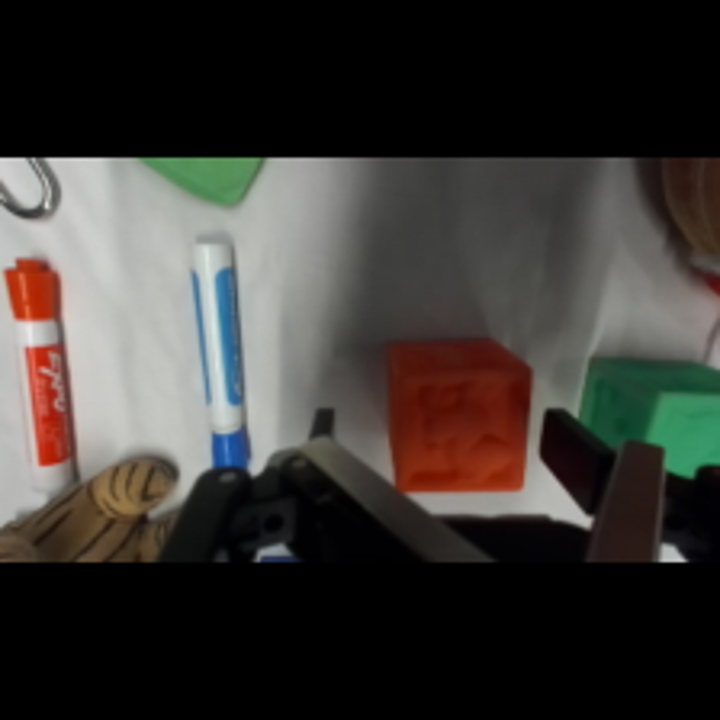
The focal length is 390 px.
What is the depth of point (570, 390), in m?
0.21
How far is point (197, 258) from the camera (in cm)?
17.8
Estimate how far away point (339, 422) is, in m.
0.21
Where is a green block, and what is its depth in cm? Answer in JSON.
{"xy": [670, 406], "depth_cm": 16.3}
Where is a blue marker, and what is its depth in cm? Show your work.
Position in the image: (213, 278)
Endpoints: (203, 355), (238, 352)
Apparent span = sqrt((238 - 203)^2 + (355 - 352)^2) = 35 px
Actual span: about 1.7 cm
Distance = focal length * actual span / apparent span = 390 * 1.7 / 35 = 18.9 cm
